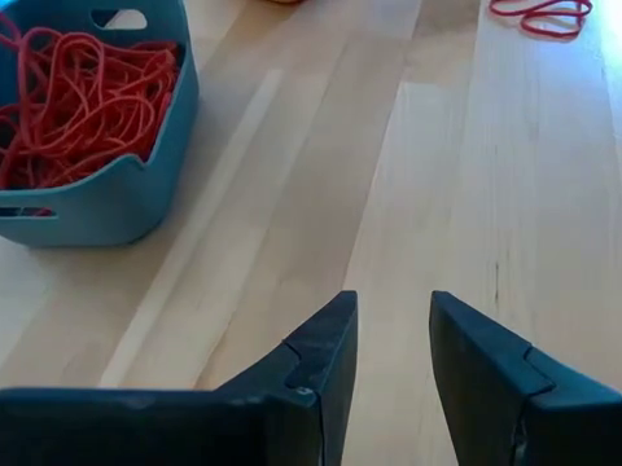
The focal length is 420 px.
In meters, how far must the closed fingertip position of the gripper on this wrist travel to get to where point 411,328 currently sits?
0.092

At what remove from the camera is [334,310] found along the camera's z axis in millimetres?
90

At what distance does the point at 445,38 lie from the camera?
1.015ft

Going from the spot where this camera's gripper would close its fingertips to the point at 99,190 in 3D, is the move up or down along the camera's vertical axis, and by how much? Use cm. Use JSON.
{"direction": "up", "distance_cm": 3.8}

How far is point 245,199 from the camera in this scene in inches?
9.57

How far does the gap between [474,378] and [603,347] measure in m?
0.152

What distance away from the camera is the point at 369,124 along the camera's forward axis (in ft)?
0.874

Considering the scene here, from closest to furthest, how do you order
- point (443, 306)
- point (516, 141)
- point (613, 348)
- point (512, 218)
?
1. point (443, 306)
2. point (613, 348)
3. point (512, 218)
4. point (516, 141)

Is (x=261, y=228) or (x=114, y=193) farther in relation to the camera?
(x=261, y=228)

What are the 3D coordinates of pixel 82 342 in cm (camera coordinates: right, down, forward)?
(-10.6, 5.1, 20.6)

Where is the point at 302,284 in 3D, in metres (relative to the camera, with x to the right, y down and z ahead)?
(-0.004, 0.026, 0.211)

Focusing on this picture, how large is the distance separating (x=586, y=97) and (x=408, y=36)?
13.4cm

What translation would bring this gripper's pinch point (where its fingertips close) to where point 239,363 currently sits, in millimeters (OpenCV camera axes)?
(-54, 39, 85)

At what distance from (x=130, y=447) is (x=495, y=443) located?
5.5 centimetres

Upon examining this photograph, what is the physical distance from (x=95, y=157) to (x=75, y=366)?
0.105m

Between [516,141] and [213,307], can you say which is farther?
[516,141]

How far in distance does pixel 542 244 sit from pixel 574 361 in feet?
0.203

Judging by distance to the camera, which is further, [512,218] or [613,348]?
[512,218]

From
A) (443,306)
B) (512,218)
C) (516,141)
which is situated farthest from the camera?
(516,141)

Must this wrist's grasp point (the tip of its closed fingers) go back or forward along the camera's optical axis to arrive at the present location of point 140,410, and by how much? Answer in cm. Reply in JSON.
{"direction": "back", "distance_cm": 7.3}

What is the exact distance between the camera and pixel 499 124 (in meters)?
0.257

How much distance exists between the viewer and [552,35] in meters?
0.301

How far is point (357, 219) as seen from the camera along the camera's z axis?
8.99 inches

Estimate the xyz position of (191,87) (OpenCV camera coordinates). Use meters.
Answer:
(-0.072, -0.089, 0.265)

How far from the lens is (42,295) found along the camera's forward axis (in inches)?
8.75

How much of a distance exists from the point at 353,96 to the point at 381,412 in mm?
200

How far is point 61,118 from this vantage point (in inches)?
10.02
